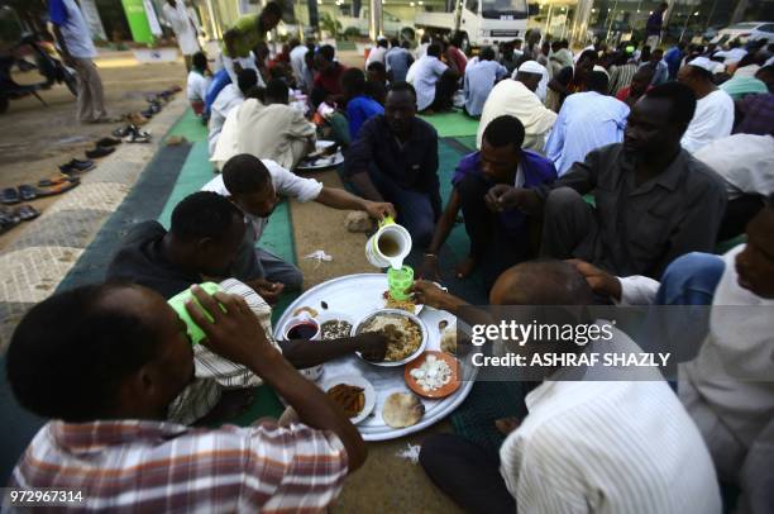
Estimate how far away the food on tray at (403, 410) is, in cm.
175.4
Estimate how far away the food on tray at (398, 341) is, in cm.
203.3
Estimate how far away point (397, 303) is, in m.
2.229
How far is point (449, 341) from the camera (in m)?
2.025
